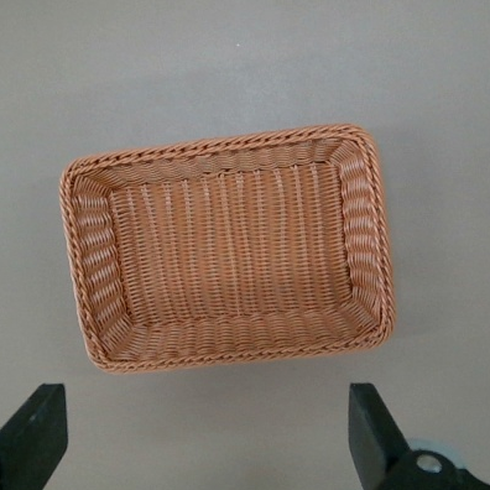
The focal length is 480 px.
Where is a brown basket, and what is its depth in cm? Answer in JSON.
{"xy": [225, 250], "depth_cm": 57.5}
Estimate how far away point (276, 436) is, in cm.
59.4
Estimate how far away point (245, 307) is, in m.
0.581
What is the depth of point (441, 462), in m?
0.103
